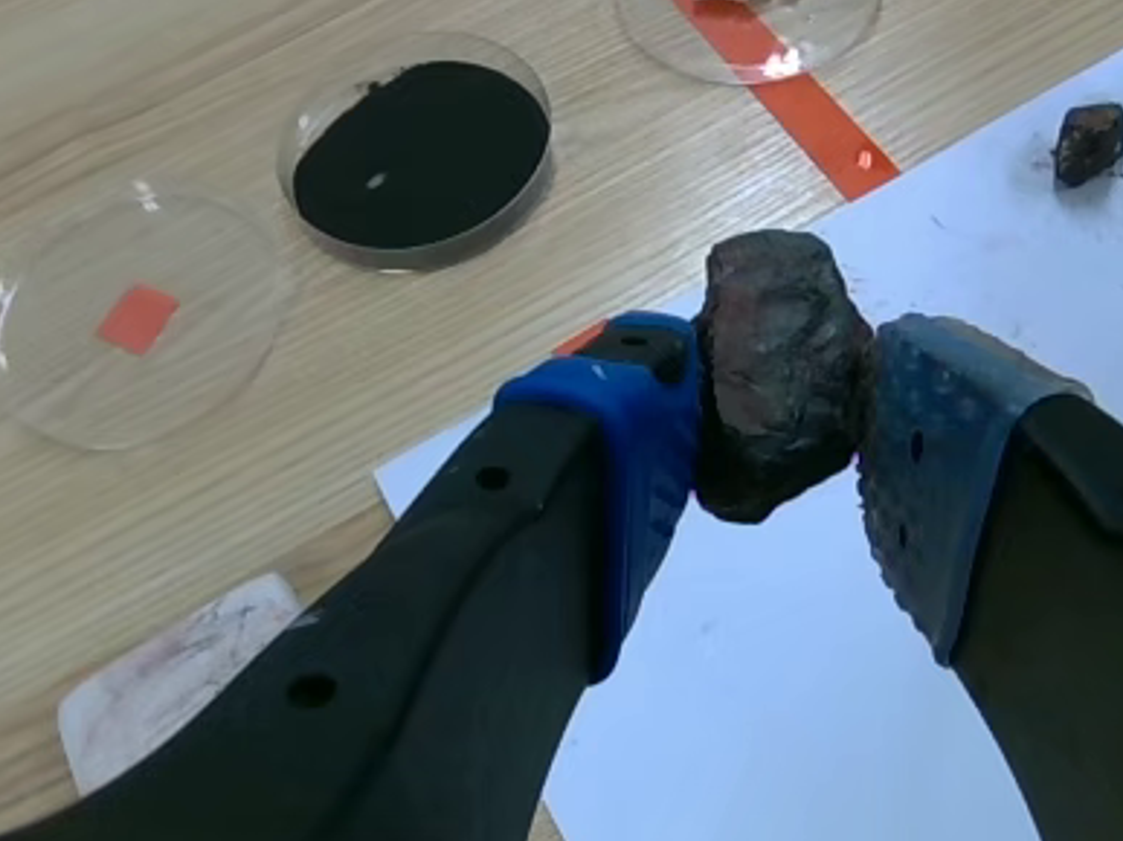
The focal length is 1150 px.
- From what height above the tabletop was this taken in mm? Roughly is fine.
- 286 mm
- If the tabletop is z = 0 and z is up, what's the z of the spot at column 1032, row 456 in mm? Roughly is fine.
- 183 mm
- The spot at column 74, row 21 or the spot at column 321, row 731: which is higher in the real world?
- the spot at column 321, row 731
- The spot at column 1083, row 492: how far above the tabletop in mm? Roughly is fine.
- 188 mm
